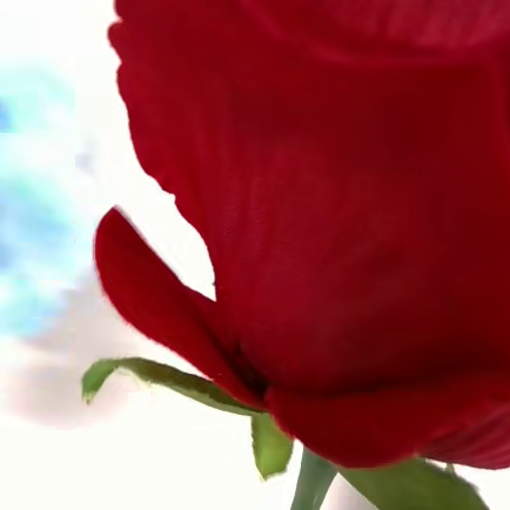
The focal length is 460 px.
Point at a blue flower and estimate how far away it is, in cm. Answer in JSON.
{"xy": [47, 221], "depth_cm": 18.1}
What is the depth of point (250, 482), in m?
0.217
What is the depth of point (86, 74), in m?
0.173
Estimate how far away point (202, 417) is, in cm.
20.7
